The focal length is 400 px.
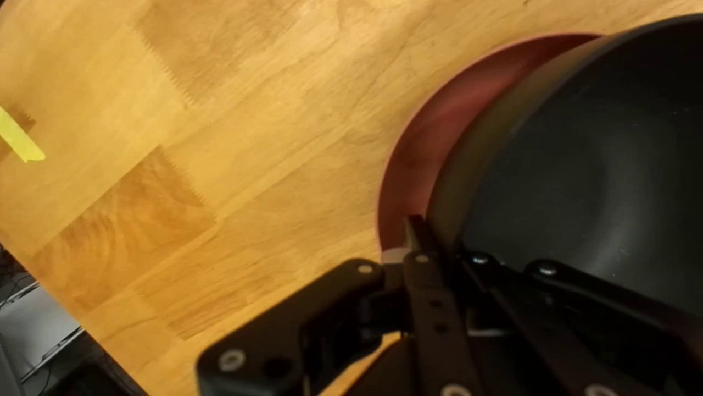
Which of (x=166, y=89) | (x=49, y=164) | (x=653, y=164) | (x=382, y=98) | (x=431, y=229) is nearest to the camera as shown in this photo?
(x=431, y=229)

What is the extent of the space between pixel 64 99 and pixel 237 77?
0.511 feet

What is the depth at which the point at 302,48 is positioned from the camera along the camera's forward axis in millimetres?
271

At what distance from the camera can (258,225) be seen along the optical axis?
33.3 centimetres

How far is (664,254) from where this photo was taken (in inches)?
7.96

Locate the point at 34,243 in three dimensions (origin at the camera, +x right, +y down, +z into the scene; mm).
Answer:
(-314, 43, 398)

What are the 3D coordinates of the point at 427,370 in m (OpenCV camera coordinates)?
(0.014, 0.031, 0.074)

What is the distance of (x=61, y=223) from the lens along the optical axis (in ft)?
1.247

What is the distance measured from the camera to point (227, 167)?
319 mm

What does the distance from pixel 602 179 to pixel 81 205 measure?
0.406 m

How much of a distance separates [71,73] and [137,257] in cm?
16.5

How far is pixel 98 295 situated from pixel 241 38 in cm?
30.5

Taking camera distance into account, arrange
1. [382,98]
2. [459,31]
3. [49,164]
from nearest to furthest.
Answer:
[459,31] < [382,98] < [49,164]

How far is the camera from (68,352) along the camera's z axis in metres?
1.752

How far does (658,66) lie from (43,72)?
40.3 centimetres

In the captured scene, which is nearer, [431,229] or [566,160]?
[431,229]

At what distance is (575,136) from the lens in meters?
0.187

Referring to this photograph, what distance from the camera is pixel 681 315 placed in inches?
3.94

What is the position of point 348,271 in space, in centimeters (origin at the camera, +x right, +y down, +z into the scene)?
(-0.1, 2.1, 11.8)

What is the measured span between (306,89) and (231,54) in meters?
0.058

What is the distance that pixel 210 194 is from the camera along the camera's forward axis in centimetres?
33.1

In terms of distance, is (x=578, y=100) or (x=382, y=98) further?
(x=382, y=98)

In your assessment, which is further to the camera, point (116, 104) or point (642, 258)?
point (116, 104)
